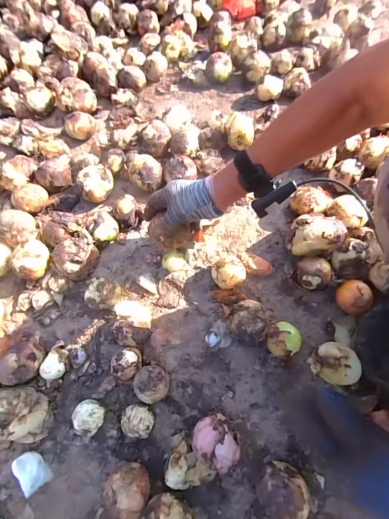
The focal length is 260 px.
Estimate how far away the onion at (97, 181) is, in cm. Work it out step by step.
Opposite edges: (98, 164), (98, 203)
Real span: about 8.8 cm
Apparent span = 203 - 164 = 39 px
Distance from the camera = focal length * real span / apparent span = 260 * 8.8 / 39 = 58.7 cm
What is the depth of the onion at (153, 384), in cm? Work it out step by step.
Opposite edges: (151, 364), (151, 404)
Real span: about 6.3 cm
Apparent span = 404 - 364 = 40 px
Distance from the camera = focal length * real span / apparent span = 260 * 6.3 / 40 = 41.0 cm
